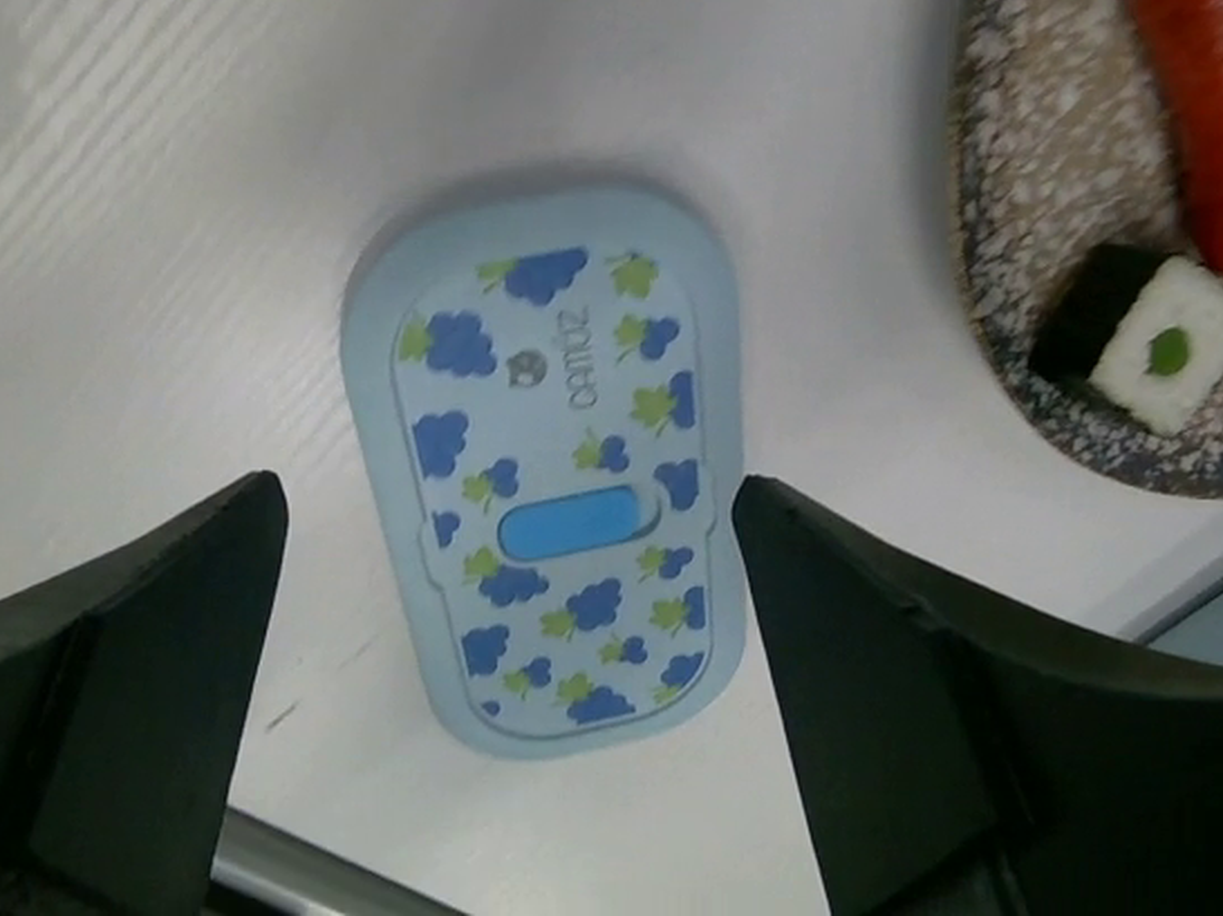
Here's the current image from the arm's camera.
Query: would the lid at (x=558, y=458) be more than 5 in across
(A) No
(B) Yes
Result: A
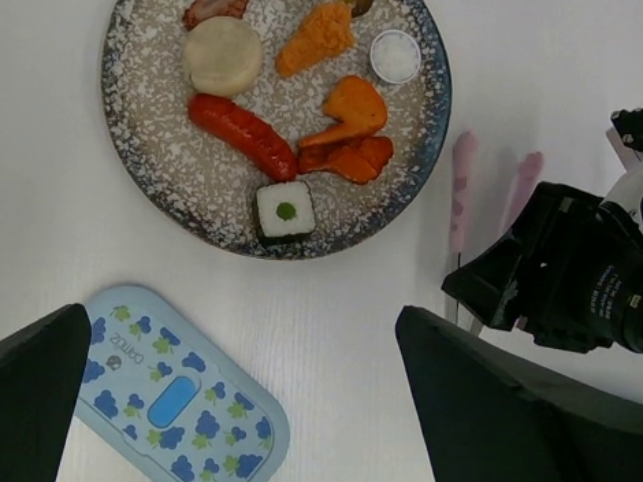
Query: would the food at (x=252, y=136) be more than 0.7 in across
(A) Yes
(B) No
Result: A
